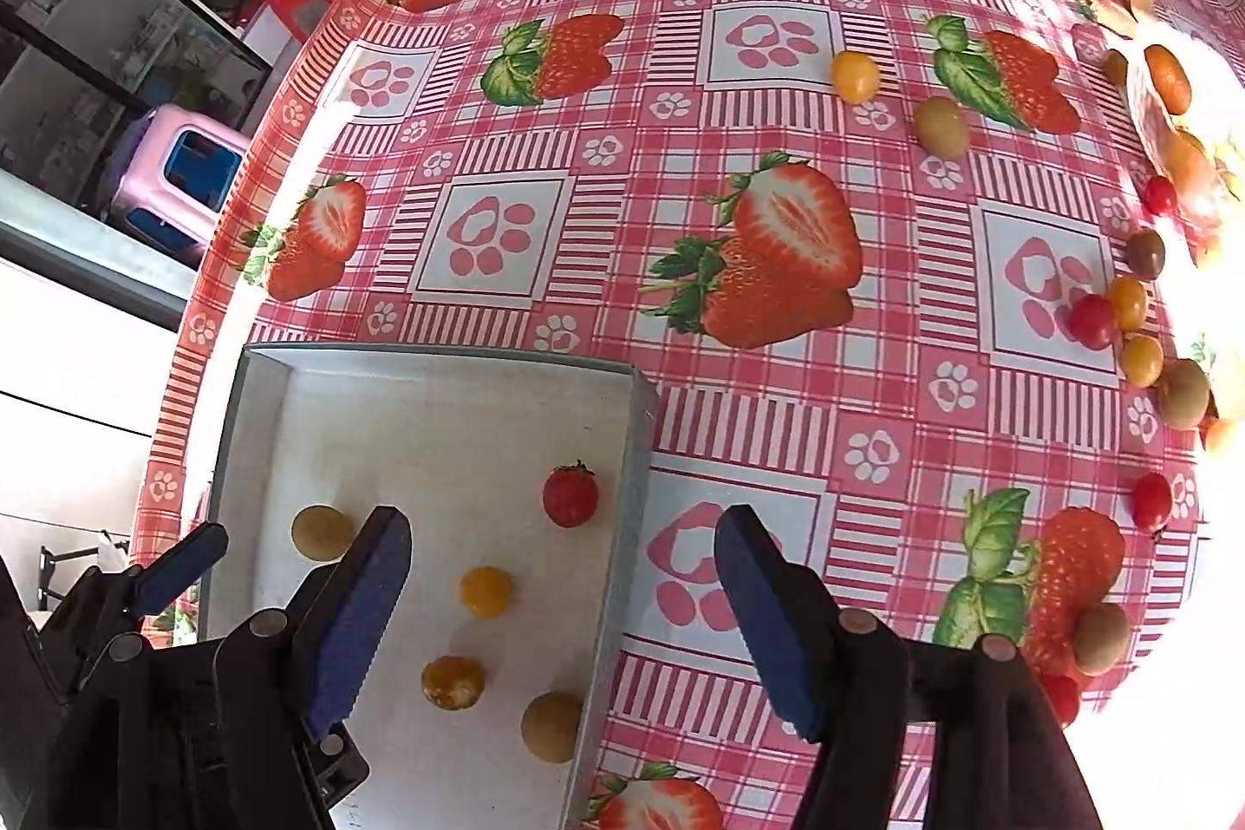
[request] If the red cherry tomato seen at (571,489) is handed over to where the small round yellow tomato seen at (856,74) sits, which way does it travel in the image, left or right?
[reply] right
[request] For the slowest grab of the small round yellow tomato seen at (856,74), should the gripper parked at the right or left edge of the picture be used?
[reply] left
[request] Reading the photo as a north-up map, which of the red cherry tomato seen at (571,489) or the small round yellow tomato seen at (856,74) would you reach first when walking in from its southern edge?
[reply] the red cherry tomato
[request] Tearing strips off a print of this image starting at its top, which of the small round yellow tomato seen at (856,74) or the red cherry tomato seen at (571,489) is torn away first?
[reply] the small round yellow tomato
